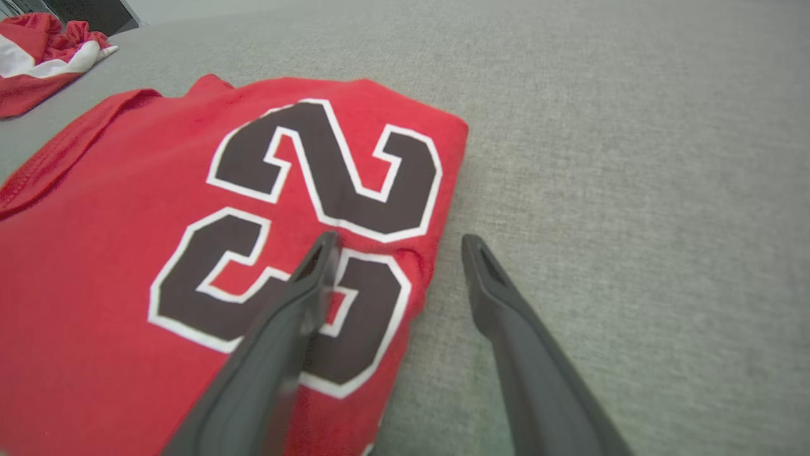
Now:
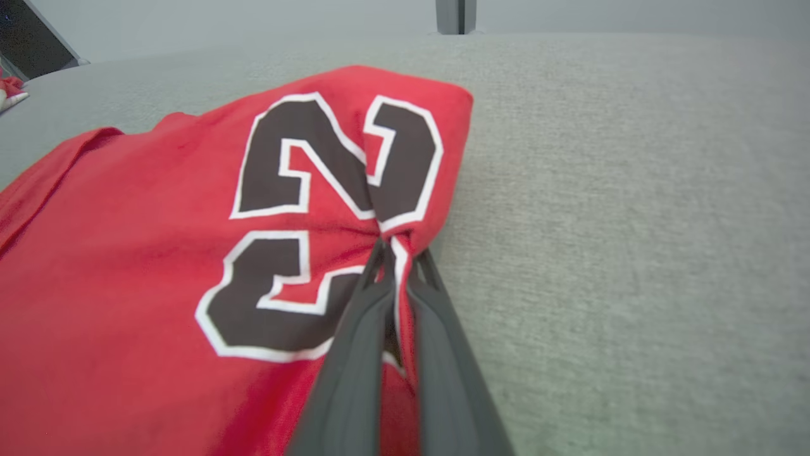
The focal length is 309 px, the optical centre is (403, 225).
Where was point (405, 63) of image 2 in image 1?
[525, 20]
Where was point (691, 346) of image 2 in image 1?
out of view
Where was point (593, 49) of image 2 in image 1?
[724, 15]
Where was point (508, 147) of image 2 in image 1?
[663, 102]
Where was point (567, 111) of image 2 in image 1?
[716, 72]
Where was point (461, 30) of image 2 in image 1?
out of view
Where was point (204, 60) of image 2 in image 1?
[303, 17]
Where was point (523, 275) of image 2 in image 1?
[706, 220]
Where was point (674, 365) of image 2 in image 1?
out of view
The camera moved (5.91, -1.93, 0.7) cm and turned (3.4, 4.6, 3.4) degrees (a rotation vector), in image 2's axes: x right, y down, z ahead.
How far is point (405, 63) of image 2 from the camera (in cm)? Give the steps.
In image 1: (525, 20)
Lens distortion: small
With the camera's turn undone = (525, 20) rotated by (-3.4, -4.6, -3.4) degrees = (482, 45)
Shift in x = 482 - 405 = 77 px
Pixels from centre = 482 - 403 = 79 px
Depth = (focal length · move right - pixels from centre · move ahead) / shift = (309 · 5.91 - 79 · 0.7) / 77 = (1826.19 - 55.3) / 77 = 1770.89 / 77 = 23.0 cm
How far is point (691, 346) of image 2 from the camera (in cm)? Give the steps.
In image 1: out of view, so can't triangulate
Depth by eye ≈ 9.0 cm
